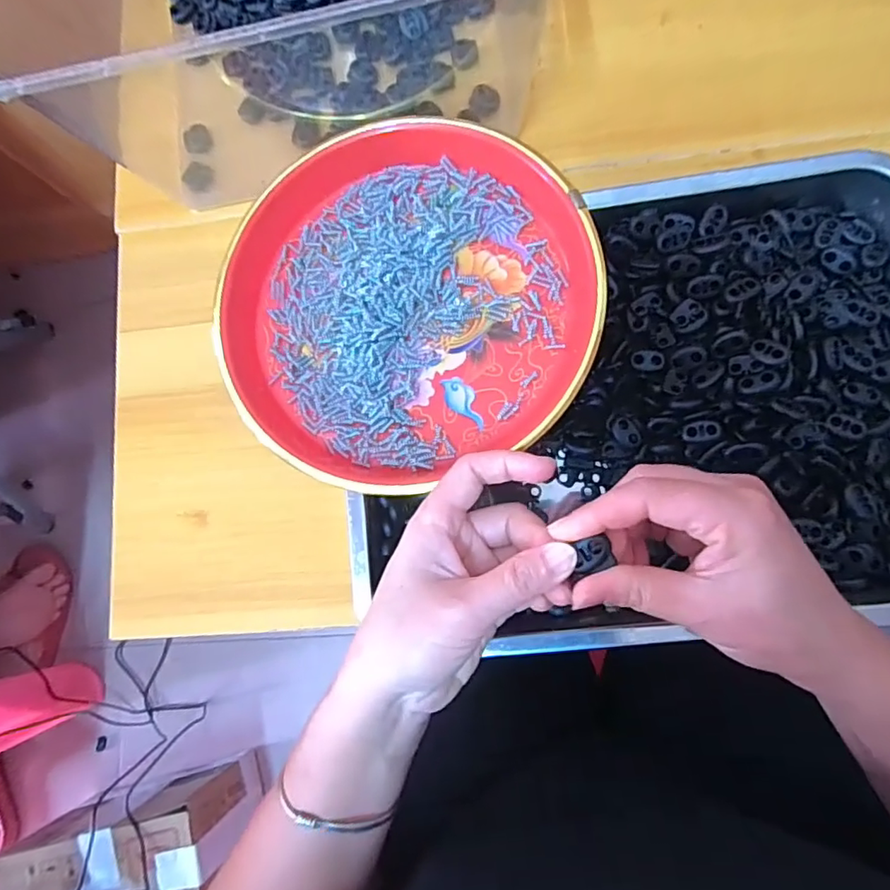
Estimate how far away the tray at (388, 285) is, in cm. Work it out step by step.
Edge pixels: (214, 303), (607, 300)
Real span ≈ 23.7 cm
Span in pixels = √((607 − 214)² + (303 − 300)²) = 393 px
Focal length ≈ 550 px
Depth = focal length × real span ÷ span in pixels = 550 × 23.7 ÷ 393 = 33.2 cm
